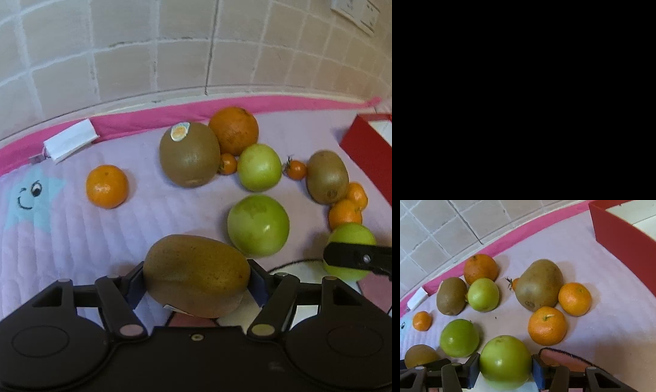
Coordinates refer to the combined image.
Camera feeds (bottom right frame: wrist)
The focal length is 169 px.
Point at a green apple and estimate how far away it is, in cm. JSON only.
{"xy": [506, 361], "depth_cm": 12.3}
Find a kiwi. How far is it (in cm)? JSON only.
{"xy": [539, 285], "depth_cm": 17.9}
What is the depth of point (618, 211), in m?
0.178
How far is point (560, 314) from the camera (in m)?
0.167
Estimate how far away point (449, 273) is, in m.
0.350
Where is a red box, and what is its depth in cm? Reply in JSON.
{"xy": [640, 252], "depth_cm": 12.7}
